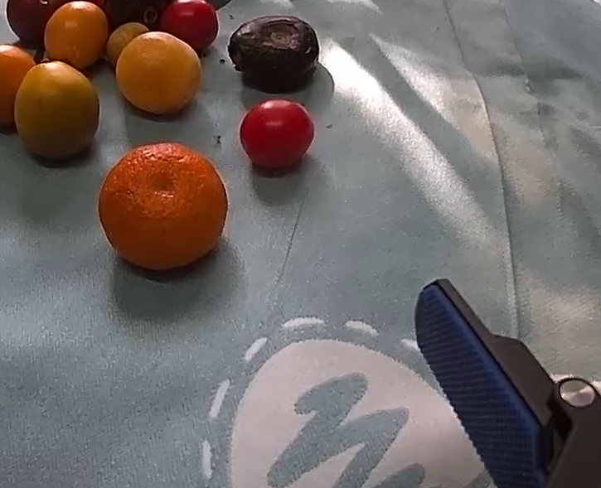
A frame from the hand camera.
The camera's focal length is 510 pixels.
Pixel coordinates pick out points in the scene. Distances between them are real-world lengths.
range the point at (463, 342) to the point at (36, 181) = 17.4 cm
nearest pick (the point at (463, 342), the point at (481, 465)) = The point at (463, 342)
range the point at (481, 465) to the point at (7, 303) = 16.1 cm
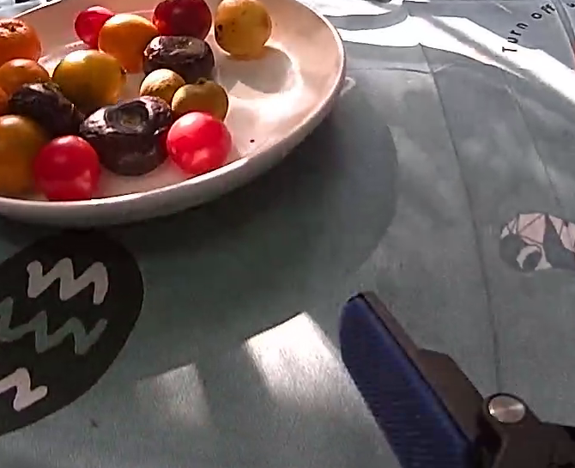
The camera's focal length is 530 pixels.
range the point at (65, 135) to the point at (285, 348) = 14.5 cm
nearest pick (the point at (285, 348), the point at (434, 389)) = The point at (434, 389)
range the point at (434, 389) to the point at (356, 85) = 25.2 cm
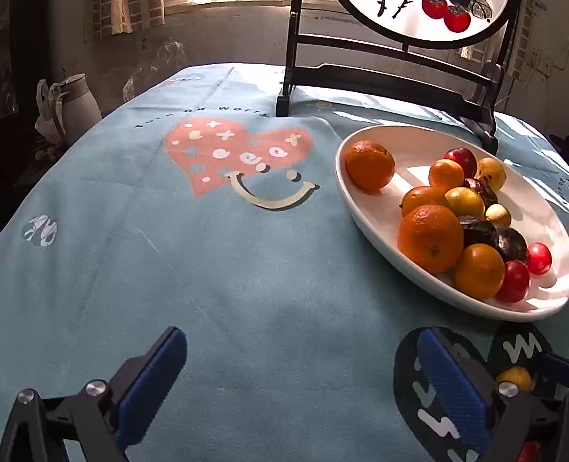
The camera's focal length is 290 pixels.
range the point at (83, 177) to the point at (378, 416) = 31.2 cm
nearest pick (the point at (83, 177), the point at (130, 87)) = The point at (83, 177)
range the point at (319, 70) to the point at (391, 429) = 44.5 cm
